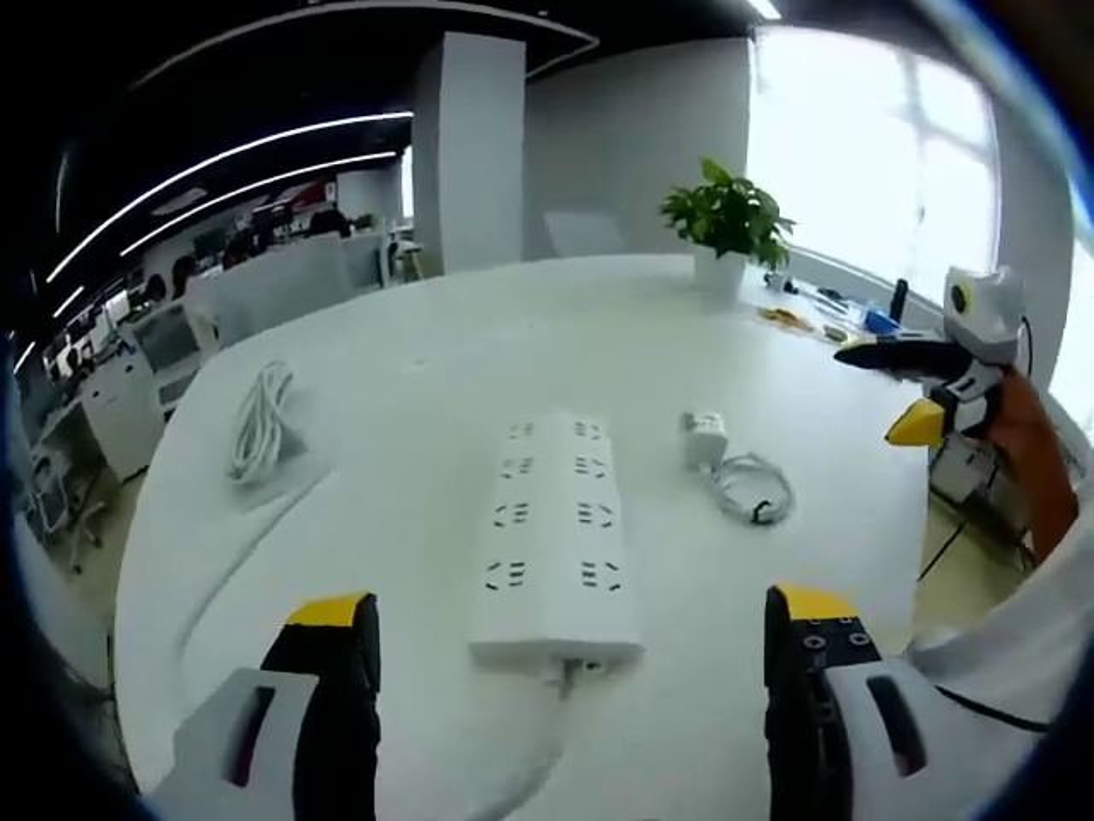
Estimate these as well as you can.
Input: If you stuck a marker halfway between the potted plant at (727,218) and the white power strip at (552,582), which side of the marker would the potted plant be on, right or left?
Output: Right
Input: If a divider is placed between the white power strip and the potted plant, on which side of it in the image does the white power strip end up, left or right?
Output: Left
Input: If this image were a map with north pointing down, which of the white power strip or the potted plant would lie further north?
Output: The white power strip
